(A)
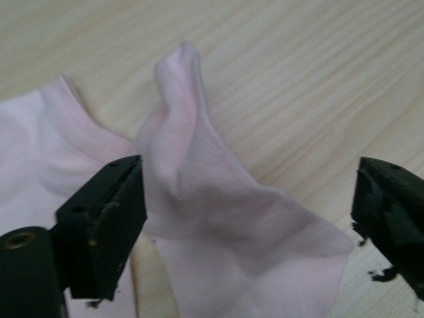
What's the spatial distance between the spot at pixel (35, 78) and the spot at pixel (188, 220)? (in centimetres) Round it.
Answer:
13cm.
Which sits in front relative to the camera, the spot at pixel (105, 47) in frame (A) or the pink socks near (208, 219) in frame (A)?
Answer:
The pink socks near (208, 219) in frame (A).
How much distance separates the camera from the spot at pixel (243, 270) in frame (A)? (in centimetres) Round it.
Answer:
14cm.
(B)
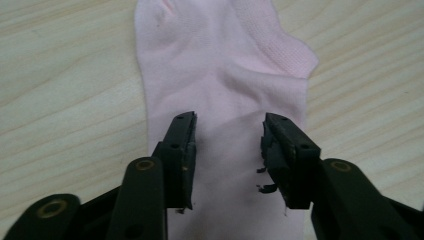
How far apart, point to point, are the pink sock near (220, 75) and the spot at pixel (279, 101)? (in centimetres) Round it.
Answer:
3cm.
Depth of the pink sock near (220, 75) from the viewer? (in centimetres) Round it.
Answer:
11cm.
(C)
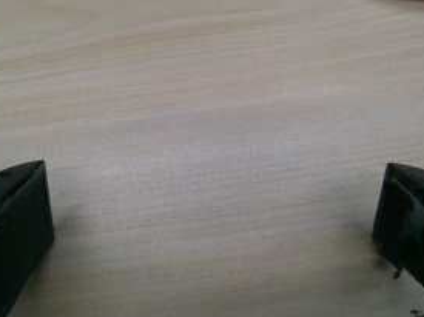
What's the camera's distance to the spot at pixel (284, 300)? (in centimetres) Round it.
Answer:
9cm.
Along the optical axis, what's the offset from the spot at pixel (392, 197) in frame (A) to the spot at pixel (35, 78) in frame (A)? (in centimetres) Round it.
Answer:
10cm.
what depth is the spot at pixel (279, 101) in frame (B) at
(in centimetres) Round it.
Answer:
11cm.
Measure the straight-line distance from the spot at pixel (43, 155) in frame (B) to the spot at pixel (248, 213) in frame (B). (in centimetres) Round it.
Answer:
11cm.
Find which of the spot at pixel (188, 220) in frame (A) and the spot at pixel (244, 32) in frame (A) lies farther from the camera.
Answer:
The spot at pixel (244, 32) in frame (A).
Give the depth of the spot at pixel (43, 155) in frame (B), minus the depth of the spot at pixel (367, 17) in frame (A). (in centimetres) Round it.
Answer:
-8cm.
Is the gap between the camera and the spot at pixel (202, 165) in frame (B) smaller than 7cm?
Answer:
No.
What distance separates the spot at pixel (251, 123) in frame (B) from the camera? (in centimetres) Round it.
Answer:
11cm.
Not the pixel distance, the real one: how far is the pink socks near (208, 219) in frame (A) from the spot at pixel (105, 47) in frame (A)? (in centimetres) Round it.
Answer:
13cm.
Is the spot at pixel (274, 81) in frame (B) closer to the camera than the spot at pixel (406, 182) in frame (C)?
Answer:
No.
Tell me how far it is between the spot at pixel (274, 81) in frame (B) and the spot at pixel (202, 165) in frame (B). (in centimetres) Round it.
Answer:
5cm.
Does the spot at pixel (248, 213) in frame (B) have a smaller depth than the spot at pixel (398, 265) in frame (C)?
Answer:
No.
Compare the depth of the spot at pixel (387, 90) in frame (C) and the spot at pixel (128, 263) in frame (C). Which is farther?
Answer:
The spot at pixel (387, 90) in frame (C).
